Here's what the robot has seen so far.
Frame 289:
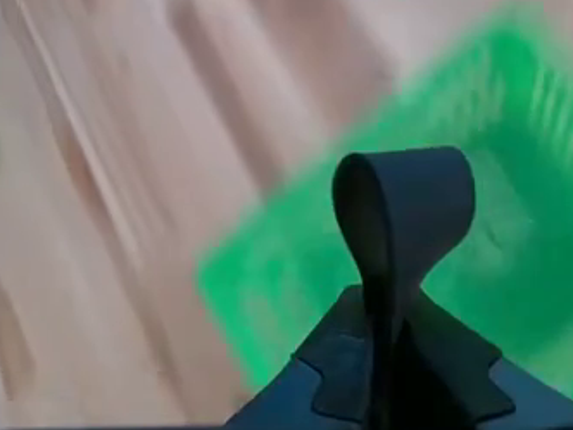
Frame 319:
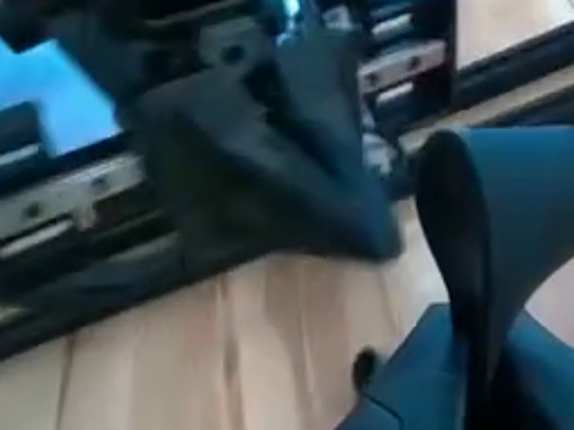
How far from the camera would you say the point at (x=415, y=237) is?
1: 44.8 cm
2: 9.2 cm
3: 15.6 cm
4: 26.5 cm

1

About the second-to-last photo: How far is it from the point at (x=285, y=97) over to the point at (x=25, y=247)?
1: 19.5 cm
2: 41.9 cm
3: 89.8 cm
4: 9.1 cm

1

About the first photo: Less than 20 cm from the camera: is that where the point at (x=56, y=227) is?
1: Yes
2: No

2

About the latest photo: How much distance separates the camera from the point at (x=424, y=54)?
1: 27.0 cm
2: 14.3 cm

1

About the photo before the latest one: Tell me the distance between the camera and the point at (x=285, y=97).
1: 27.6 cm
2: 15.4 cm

1

